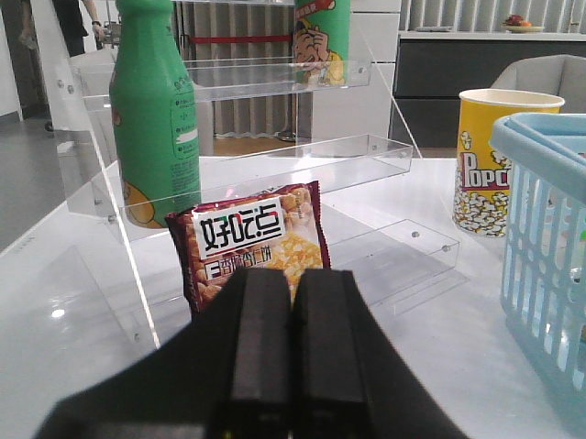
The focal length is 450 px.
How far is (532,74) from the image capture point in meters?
1.554

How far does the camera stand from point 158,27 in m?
0.330

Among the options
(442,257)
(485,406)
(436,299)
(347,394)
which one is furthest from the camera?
(442,257)

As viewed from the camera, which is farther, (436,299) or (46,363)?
(436,299)

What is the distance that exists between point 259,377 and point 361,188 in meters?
0.704

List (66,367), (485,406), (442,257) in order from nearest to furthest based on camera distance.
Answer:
(485,406) < (66,367) < (442,257)

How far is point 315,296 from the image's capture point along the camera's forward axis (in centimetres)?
9.9

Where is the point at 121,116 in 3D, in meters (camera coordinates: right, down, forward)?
(-0.132, -0.079, 0.346)

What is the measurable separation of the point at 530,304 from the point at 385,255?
0.198m

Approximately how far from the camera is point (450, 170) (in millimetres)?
855

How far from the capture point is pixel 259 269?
111mm

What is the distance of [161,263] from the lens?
0.531m

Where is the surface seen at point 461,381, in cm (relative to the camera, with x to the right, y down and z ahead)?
(13.3, 12.8, 36.4)

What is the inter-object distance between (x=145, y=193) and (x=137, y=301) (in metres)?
0.147

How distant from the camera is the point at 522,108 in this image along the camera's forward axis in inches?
19.95

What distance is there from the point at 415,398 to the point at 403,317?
1.257 ft

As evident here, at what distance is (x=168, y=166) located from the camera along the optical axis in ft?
1.187

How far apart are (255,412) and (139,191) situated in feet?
1.058

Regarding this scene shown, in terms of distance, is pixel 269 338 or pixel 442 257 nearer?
pixel 269 338

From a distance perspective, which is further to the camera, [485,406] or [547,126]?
[547,126]

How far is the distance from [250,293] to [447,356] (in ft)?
1.101

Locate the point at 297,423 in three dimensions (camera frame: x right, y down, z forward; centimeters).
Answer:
(0.1, 3.2, 7.2)

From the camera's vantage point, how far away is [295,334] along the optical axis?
0.298ft
